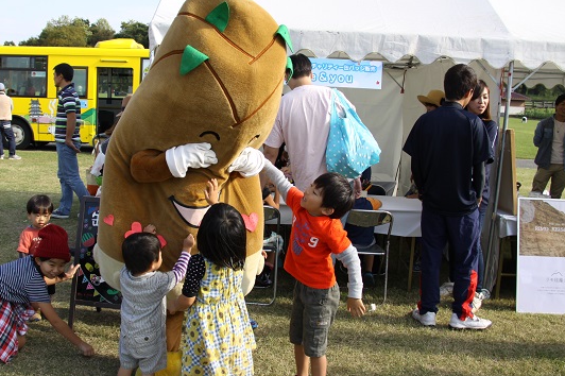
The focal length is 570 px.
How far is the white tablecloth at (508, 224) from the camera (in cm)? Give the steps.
Edges: (501, 211), (501, 238)
True size: about 24.7 cm
Apparent size = 238 - 211 = 27 px
Distance from the camera = focal length * true size / apparent size = 570 * 24.7 / 27 = 521.4 cm
